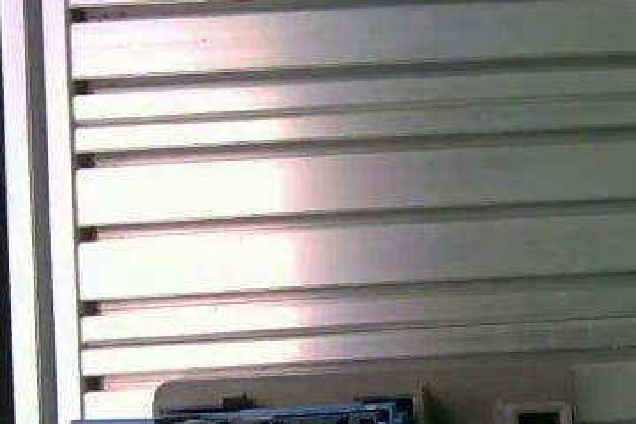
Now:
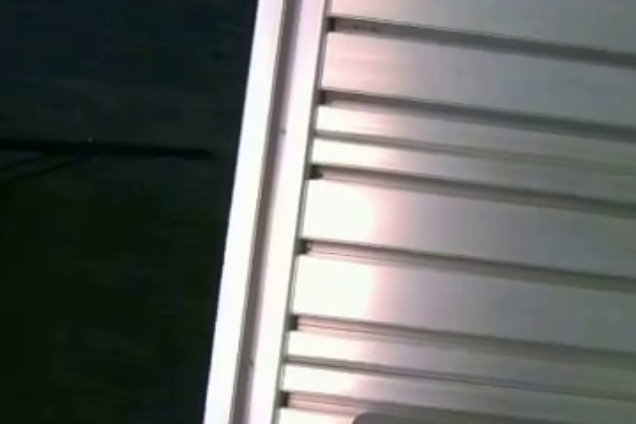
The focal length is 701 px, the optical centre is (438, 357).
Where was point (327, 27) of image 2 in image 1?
[73, 18]
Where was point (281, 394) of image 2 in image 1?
[86, 380]
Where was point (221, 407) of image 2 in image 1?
[28, 402]
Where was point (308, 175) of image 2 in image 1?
[76, 165]
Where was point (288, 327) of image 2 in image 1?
[82, 314]
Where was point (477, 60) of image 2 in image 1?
[220, 25]
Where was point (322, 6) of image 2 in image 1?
out of view
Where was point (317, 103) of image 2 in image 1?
[73, 94]
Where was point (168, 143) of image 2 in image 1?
hidden
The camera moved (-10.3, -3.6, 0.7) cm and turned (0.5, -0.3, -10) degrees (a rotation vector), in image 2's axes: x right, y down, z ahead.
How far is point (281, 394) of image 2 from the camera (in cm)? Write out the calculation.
Match in image 1: (86, 380)
Lens distortion: small
Corrected for the turn = (86, 380) rotated by (-0.5, 0.3, 10) degrees = (91, 325)
Parallax in x = 91 - 281 = -190 px
Pixels from centre = 91 - 438 = -347 px
Depth = (focal length * move right - pixels from centre * move ahead) / parallax = (701 * (-10.3) - (-347) * 0.7) / (-190) = (-7220.3 - (-242.9)) / (-190) = -6977.4 / (-190) = 36.7 cm
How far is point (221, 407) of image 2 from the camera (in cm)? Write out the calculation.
Match in image 1: (28, 402)
Lens distortion: small
Corrected for the turn = (28, 402) rotated by (-0.5, 0.3, 10) degrees = (31, 337)
Parallax in x = 31 - 221 = -190 px
Pixels from centre = 31 - 438 = -407 px
Depth = (focal length * move right - pixels from centre * move ahead) / parallax = (701 * (-10.3) - (-407) * 0.7) / (-190) = (-7220.3 - (-284.9)) / (-190) = -6935.4 / (-190) = 36.5 cm
